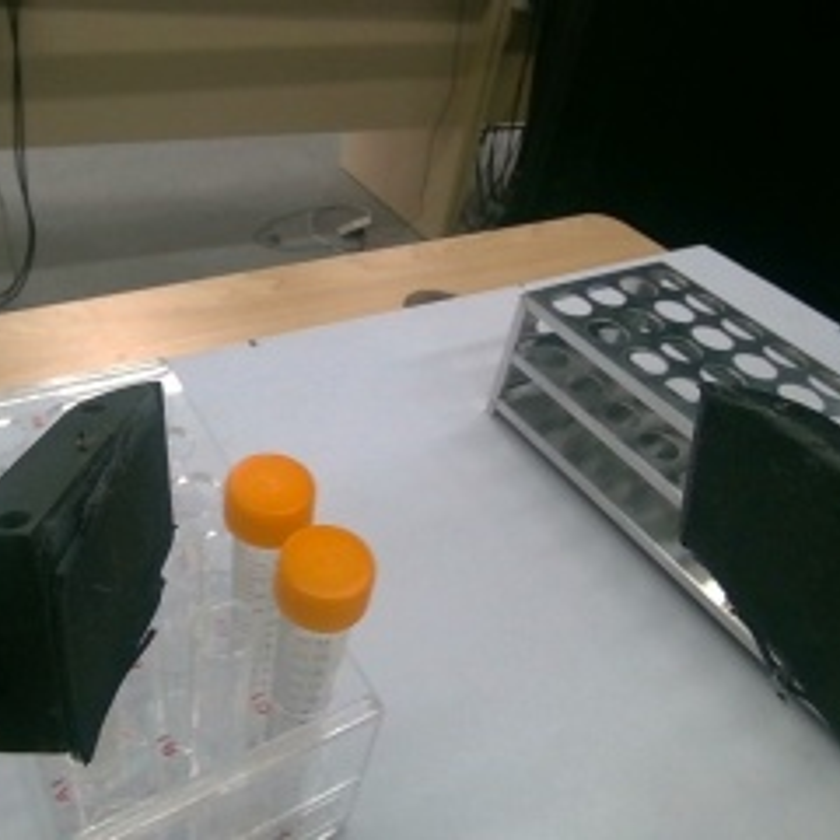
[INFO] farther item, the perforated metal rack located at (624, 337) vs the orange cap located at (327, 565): the perforated metal rack
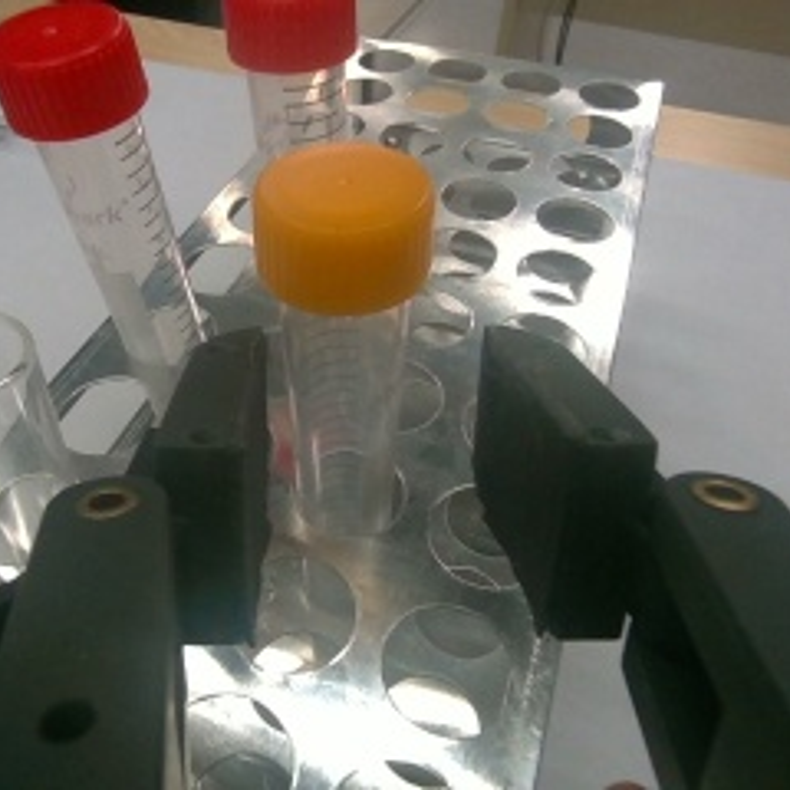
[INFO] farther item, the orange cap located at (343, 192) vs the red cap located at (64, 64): the red cap
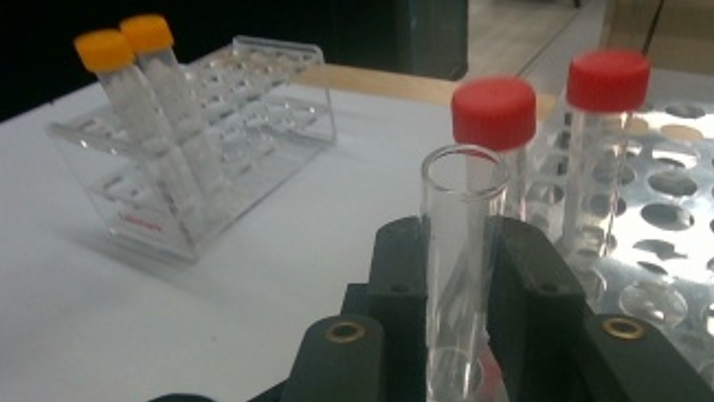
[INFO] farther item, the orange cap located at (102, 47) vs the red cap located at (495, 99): the orange cap
